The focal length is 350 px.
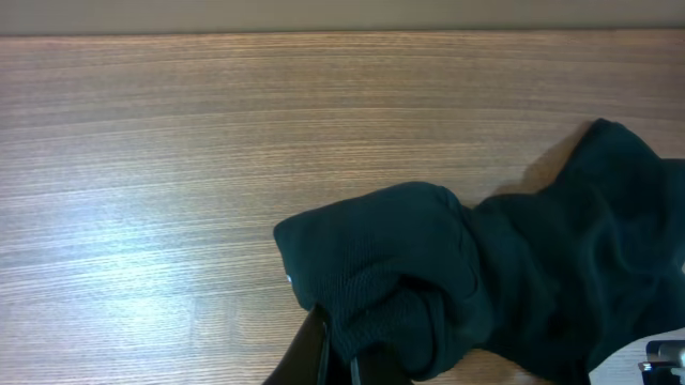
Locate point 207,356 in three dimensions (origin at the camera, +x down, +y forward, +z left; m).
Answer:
(0.145, 0.307, 0.121)

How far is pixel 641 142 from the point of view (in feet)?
1.124

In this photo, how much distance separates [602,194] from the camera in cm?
31.8

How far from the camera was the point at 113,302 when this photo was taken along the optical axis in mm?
315

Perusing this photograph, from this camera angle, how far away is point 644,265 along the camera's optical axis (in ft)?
0.984

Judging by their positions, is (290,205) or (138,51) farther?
(138,51)

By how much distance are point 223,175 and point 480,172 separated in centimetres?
26.2

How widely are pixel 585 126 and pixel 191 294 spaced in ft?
1.454

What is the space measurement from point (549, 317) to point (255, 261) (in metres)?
0.264

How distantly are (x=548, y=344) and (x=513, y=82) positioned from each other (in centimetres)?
27.0

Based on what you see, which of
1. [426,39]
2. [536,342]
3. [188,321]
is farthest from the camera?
[426,39]

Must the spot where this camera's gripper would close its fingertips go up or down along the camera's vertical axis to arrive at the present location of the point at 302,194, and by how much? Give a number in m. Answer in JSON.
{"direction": "up", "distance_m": 0.033}

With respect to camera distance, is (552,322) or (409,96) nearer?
(552,322)

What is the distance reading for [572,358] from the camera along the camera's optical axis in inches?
11.61

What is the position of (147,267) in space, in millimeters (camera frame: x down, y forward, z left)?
(70, 323, 184)

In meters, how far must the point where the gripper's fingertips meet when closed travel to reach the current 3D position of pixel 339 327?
0.020

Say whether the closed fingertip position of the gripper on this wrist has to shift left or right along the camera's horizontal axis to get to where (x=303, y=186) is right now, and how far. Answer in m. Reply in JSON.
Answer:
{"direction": "left", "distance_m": 0.039}

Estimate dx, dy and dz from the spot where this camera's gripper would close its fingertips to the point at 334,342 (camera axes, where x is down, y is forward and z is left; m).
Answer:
(-0.003, -0.024, 0.001)

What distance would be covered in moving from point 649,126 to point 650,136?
0.038 feet

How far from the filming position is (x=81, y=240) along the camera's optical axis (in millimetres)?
328

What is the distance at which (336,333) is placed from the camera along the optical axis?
2.89 inches

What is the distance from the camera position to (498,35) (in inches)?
15.79

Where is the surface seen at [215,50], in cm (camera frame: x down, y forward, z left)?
(-15.8, 38.3, 14.1)

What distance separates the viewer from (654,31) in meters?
0.411

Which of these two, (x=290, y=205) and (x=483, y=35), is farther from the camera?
(x=483, y=35)

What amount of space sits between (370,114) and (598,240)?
0.788 ft

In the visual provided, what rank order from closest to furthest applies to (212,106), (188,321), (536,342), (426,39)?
(536,342) < (188,321) < (212,106) < (426,39)
